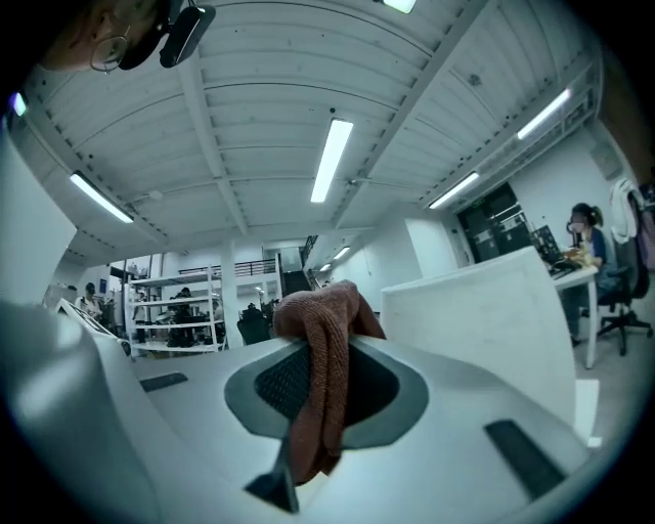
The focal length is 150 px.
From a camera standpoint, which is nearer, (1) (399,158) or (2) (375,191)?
(1) (399,158)

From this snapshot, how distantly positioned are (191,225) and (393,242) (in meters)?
4.412

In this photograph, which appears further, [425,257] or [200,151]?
[425,257]

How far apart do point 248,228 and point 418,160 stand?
351.2 cm

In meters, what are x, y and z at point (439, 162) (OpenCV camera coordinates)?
(1.948, -1.701, 2.136)

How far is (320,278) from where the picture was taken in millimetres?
5854

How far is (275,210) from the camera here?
9.269ft

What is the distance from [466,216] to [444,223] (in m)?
0.957

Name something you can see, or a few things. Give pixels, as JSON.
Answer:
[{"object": "cloth", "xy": [322, 378]}]

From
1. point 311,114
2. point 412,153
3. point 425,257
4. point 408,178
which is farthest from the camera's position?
point 425,257

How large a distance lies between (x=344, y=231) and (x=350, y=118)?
2642 mm

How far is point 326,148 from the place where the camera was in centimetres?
133.0

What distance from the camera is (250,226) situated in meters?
3.129

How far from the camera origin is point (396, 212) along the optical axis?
3291mm

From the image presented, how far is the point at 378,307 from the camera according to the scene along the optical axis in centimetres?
426.4

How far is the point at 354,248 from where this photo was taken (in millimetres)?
5100

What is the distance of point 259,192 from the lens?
226.2cm

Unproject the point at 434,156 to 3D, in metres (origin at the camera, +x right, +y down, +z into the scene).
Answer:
(1.745, -1.700, 2.004)
